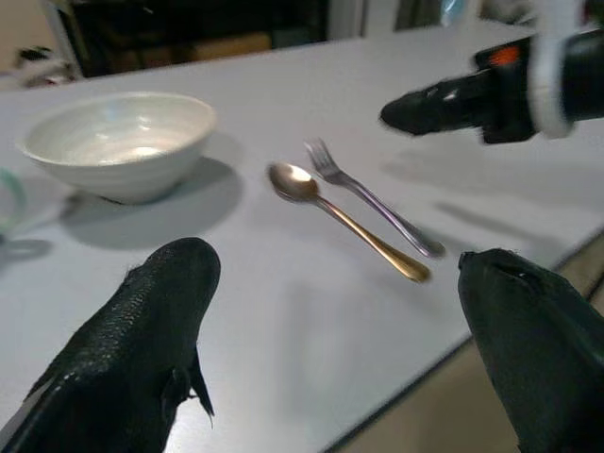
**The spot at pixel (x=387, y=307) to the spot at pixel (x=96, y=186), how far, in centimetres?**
around 23.1 centimetres

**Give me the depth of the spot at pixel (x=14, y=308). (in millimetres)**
around 249 millimetres

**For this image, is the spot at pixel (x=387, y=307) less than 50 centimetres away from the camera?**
yes

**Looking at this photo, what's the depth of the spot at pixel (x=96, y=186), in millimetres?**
around 289 millimetres

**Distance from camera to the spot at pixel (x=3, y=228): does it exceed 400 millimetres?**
no

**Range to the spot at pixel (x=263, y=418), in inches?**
around 7.7 inches

